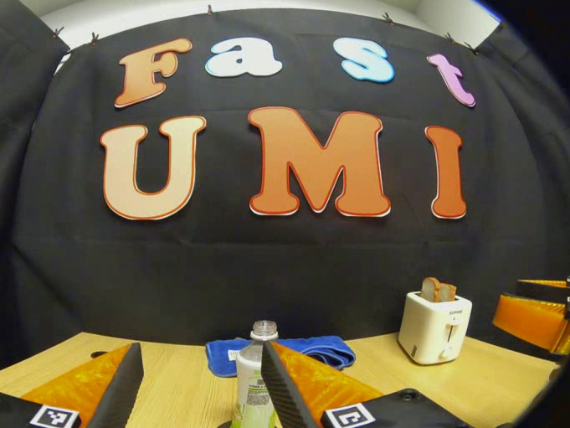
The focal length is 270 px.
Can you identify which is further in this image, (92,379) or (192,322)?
(192,322)

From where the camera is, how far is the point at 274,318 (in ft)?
1.942

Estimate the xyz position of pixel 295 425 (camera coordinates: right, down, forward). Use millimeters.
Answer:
(13, 86, 70)

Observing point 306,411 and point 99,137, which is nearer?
point 306,411

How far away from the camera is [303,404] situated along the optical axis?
0.077m

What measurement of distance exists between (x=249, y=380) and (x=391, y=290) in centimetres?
52.9

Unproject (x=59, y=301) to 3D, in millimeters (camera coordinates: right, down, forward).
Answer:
(-603, 275, 501)

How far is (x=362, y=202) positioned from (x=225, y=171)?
12.99 inches

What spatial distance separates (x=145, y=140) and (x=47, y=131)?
0.392 m

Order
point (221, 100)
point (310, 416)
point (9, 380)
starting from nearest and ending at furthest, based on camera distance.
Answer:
1. point (310, 416)
2. point (9, 380)
3. point (221, 100)

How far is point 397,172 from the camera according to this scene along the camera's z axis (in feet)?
2.097

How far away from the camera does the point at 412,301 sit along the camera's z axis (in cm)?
58.1

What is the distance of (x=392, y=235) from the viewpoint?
2.075ft

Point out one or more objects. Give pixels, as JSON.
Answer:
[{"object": "water bottle", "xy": [253, 396]}]

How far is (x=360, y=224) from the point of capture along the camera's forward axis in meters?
0.618

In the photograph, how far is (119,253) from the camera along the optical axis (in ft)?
1.768

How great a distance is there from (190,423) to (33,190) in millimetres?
800

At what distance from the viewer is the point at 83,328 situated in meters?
0.514
